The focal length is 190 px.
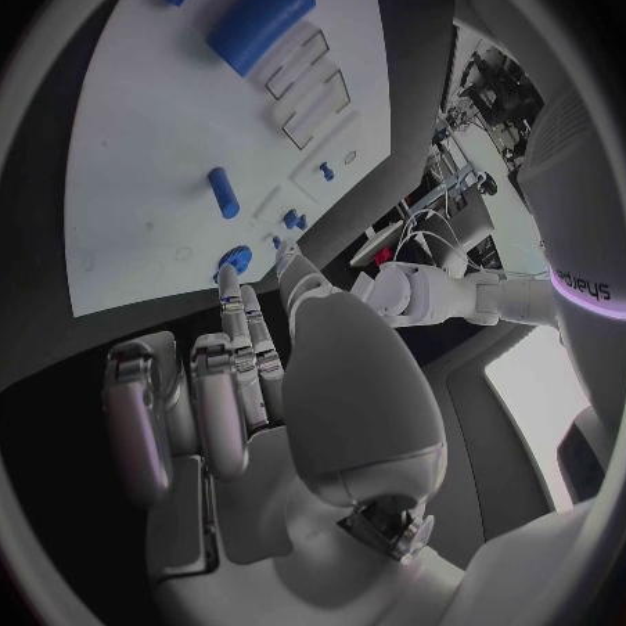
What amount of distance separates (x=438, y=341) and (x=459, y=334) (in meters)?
0.31

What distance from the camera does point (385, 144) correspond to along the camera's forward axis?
0.27 m

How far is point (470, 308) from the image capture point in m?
0.36

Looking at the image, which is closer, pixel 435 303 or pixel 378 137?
pixel 378 137

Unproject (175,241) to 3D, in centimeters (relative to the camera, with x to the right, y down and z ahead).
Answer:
(-16.1, -6.8, 17.5)

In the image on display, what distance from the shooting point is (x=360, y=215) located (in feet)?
1.71

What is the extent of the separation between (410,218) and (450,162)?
0.74m

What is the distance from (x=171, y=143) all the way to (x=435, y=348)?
2925mm

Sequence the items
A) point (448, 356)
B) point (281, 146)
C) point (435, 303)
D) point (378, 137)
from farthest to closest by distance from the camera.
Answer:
point (448, 356) > point (435, 303) > point (378, 137) > point (281, 146)

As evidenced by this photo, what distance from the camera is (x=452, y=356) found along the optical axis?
6.868ft

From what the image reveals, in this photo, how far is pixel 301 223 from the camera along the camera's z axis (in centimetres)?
31.2

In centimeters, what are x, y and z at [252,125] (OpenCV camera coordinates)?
(-5.2, -13.5, 12.9)

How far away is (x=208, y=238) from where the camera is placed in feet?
0.71

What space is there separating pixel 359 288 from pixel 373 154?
19.6 centimetres

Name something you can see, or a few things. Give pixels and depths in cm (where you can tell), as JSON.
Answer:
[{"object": "short blue peg", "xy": [223, 191], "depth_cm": 13.4}, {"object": "blue gear", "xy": [234, 258], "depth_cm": 27.7}, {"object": "thick blue cylinder", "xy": [261, 25]}]

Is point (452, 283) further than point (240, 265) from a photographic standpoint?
Yes

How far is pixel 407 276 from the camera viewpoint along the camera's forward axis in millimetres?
357

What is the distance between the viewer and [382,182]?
40.3 centimetres
